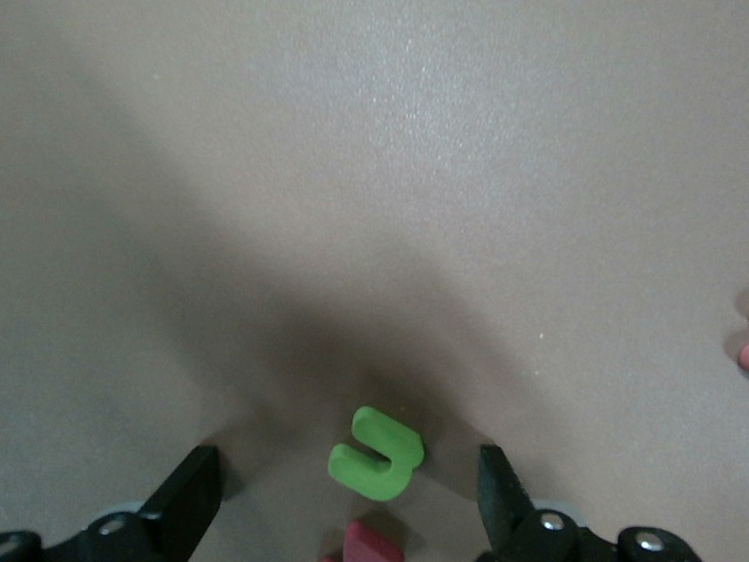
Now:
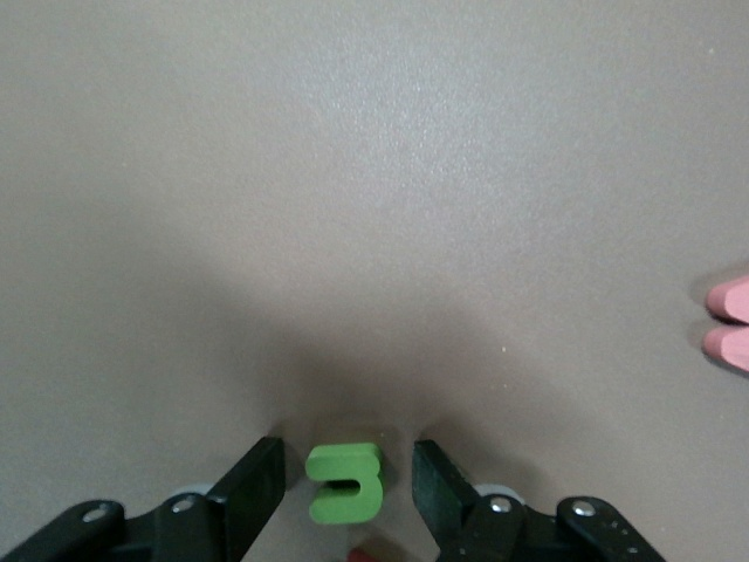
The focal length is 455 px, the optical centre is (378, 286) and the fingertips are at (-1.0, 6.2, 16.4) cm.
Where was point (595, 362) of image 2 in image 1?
[630, 360]
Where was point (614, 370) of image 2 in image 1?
[648, 371]
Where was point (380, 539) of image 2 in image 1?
[386, 511]
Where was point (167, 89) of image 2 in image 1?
out of view
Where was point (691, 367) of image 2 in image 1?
[723, 375]
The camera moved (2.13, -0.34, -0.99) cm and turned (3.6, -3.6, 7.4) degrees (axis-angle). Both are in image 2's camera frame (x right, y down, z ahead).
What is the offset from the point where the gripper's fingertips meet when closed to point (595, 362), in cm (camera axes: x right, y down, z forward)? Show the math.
In image 1: (630, 360)
Lens distortion: small
Corrected for the turn = (630, 360) rotated by (-3.6, 3.6, -7.4) degrees = (681, 356)
Shift in x = 681 - 595 = 86 px
Pixels from centre = 681 - 378 = 303 px
Depth = (focal length * move right - pixels from centre * move ahead) / shift = (455 * 2.13 - 303 * (-0.99)) / 86 = (969.15 - (-299.97)) / 86 = 1269.12 / 86 = 14.8 cm
Right of the camera = (x - centre x) * depth / focal length = (595 - 378) * 14.8 / 455 = 7.1 cm
Down from the camera = (y - centre y) * depth / focal length = (362 - 286) * 14.8 / 455 = 2.5 cm
Offset = (right, down, depth) - fingertips = (7.1, 2.5, 14.8) - (-1.0, 6.2, 16.4) = (8.1, -3.7, -1.6) cm
Between the fingers? no
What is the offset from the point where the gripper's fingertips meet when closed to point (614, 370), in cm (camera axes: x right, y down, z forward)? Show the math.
In image 1: (648, 371)
Lens distortion: small
Corrected for the turn = (648, 371) rotated by (-3.6, 3.6, -7.4) degrees = (703, 366)
Shift in x = 703 - 614 = 89 px
Pixels from centre = 703 - 378 = 325 px
Depth = (focal length * move right - pixels from centre * move ahead) / shift = (455 * 2.13 - 325 * (-0.99)) / 89 = (969.15 - (-321.75)) / 89 = 1290.9 / 89 = 14.5 cm
Right of the camera = (x - centre x) * depth / focal length = (614 - 378) * 14.5 / 455 = 7.5 cm
Down from the camera = (y - centre y) * depth / focal length = (370 - 286) * 14.5 / 455 = 2.7 cm
Offset = (right, down, depth) - fingertips = (7.5, 2.7, 14.5) - (-1.0, 6.2, 16.4) = (8.5, -3.5, -1.9) cm
Between the fingers? no
